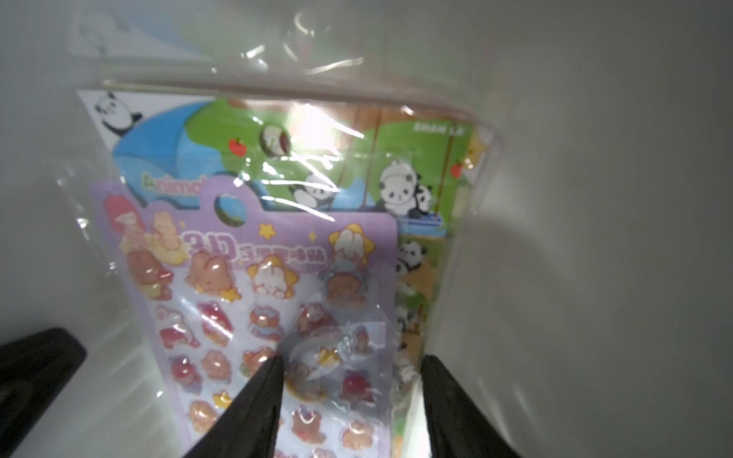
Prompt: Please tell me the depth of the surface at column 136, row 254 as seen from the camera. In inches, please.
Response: 3.5 inches

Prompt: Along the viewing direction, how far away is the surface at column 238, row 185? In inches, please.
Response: 3.0 inches

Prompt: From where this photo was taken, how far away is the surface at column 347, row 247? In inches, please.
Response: 3.5 inches

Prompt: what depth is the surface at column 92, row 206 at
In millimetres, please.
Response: 80 millimetres

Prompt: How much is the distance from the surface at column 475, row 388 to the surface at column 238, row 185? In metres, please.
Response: 0.136 metres

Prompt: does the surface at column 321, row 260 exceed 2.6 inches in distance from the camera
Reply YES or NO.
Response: YES

